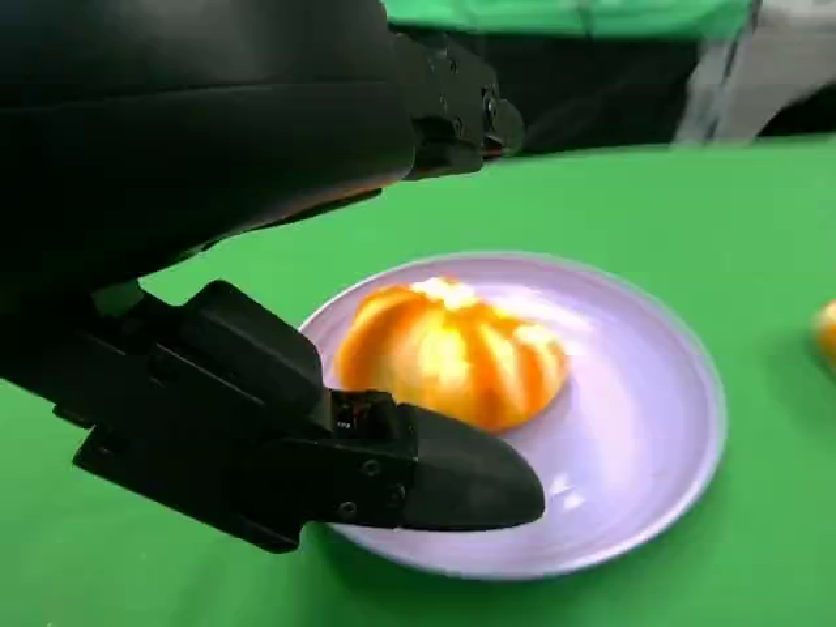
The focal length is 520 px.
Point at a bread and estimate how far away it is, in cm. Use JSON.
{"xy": [451, 350], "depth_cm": 22.3}
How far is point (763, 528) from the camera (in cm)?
18.8
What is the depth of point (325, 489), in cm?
9.8
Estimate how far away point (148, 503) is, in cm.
22.0
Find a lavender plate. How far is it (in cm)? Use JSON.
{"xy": [640, 446], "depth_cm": 21.7}
